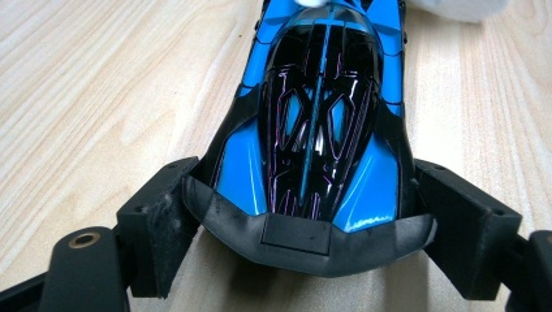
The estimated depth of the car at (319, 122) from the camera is 82 mm.
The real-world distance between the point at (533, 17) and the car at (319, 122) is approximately 162 mm.
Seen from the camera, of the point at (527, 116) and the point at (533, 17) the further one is the point at (533, 17).
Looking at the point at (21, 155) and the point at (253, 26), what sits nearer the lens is the point at (21, 155).
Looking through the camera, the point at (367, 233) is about 65 mm away.
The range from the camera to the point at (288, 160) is 79 mm.
